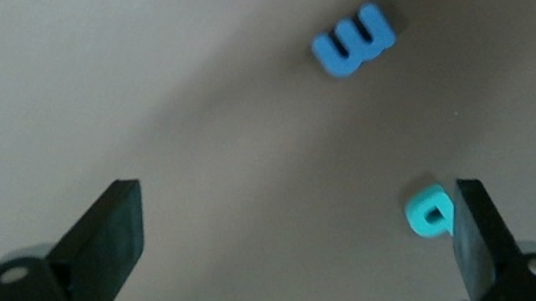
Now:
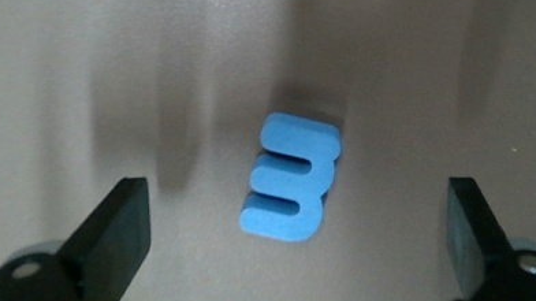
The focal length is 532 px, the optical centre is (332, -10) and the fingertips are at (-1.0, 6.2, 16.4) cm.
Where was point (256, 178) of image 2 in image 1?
[339, 25]
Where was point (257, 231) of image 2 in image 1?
[317, 53]
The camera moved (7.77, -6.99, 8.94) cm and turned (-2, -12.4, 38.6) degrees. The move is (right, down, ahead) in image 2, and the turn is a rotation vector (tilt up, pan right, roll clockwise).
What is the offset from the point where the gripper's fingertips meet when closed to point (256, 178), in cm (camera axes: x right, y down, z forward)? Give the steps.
In image 1: (339, 25)
Lens distortion: small
Corrected for the turn = (339, 25) rotated by (2, 12.4, -38.6) degrees = (463, -42)
Parallax in y = -42 - 178 = -220 px
Pixels from centre = -42 - (-10) = -32 px
Depth = (focal length × move down - pixels from centre × move ahead) / parallax = (532 × (-6.99) - (-32) × 8.94) / (-220) = (-3718.68 - (-286.08)) / (-220) = -3432.6 / (-220) = 15.6 cm
Right of the camera = (x - centre x) × depth / focal length = (256 - 332) × 15.6 / 532 = -2.2 cm
Down from the camera = (y - centre y) × depth / focal length = (178 - (-10)) × 15.6 / 532 = 5.5 cm
From the fingertips = (right, down, depth) - fingertips = (-2.2, 5.5, 15.6) - (-1.0, 6.2, 16.4) = (-1.2, -0.7, -0.8) cm
If I closed now, would that point be between the fingertips? yes
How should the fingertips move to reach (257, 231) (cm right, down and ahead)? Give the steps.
In image 1: (317, 53)
Lens distortion: small
Corrected for the turn = (317, 53) rotated by (2, 12.4, -38.6) degrees = (462, -6)
Parallax in y = -6 - 231 = -237 px
Pixels from centre = -6 - (-10) = 4 px
Depth = (focal length × move down - pixels from centre × move ahead) / parallax = (532 × (-6.99) - 4 × 8.94) / (-237) = (-3718.68 - 35.76) / (-237) = -3754.44 / (-237) = 15.8 cm
Right of the camera = (x - centre x) × depth / focal length = (257 - 332) × 15.8 / 532 = -2.2 cm
Down from the camera = (y - centre y) × depth / focal length = (231 - (-10)) × 15.8 / 532 = 7.2 cm
From the fingertips = (right, down, depth) - fingertips = (-2.2, 7.2, 15.8) - (-1.0, 6.2, 16.4) = (-1.2, 1.0, -0.6) cm
If I closed now, would that point be between the fingertips? yes
